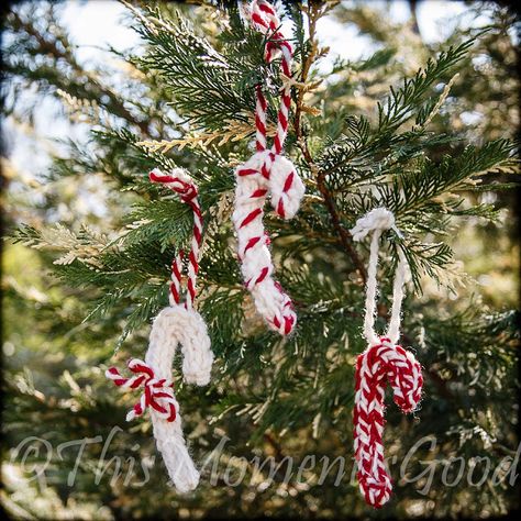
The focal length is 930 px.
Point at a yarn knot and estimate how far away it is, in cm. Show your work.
Position in the image: (150, 387)
Edges: (110, 367), (175, 416)
Apparent span = sqrt((175 - 110)**2 + (416 - 367)**2) = 81 px
Actual span ~ 4.4 cm
Depth = focal length * actual span / apparent span = 930 * 4.4 / 81 = 50.5 cm
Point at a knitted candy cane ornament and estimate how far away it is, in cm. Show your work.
Position in the image: (165, 351)
Edges: (176, 487), (183, 170)
Apparent span = sqrt((183 - 176)**2 + (487 - 170)**2) = 317 px
Actual span ~ 17.2 cm
Depth = focal length * actual span / apparent span = 930 * 17.2 / 317 = 50.5 cm
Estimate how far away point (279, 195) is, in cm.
47.9
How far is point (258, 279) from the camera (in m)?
0.481
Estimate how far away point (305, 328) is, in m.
0.589
